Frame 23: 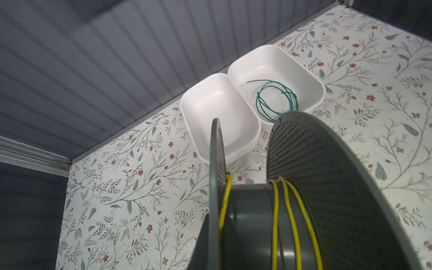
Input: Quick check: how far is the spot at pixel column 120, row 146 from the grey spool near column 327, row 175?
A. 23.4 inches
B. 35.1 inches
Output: A
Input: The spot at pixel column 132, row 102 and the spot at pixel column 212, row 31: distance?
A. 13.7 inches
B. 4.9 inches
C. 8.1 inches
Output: A
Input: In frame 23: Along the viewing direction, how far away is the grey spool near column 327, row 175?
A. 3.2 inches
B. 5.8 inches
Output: A
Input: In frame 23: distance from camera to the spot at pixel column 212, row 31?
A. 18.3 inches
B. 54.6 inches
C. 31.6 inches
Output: A
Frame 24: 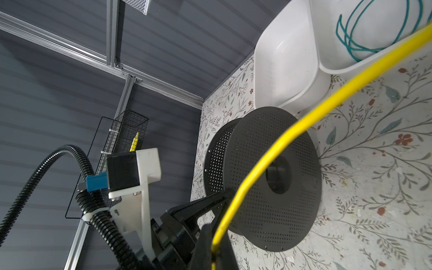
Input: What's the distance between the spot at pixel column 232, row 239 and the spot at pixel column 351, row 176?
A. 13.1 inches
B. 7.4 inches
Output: A
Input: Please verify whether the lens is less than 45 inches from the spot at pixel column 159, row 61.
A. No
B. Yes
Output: B
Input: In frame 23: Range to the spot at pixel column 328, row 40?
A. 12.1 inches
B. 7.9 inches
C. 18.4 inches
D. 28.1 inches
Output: C
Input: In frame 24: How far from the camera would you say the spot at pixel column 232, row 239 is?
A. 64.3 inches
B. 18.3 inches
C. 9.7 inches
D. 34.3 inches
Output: B
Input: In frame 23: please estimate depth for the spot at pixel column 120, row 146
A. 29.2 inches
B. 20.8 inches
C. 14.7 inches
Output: B
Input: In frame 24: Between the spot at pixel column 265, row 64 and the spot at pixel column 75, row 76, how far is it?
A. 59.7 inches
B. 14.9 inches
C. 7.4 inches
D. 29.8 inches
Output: D
